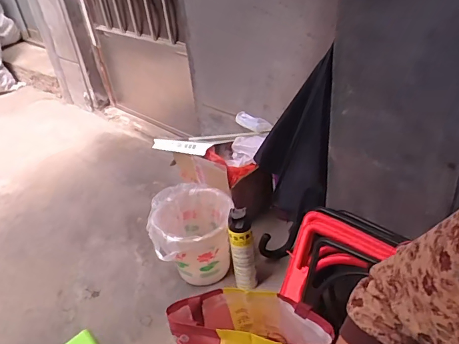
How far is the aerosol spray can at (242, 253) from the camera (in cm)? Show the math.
Edge pixels: (236, 208), (248, 290)
Actual size ≈ 23.5 cm
Size in the image = sqrt((248 - 236)^2 + (290 - 208)^2) = 83 px
Focal length ≈ 390 px
Distance from the camera = focal length * actual size / size in the image = 390 * 23.5 / 83 = 110.4 cm
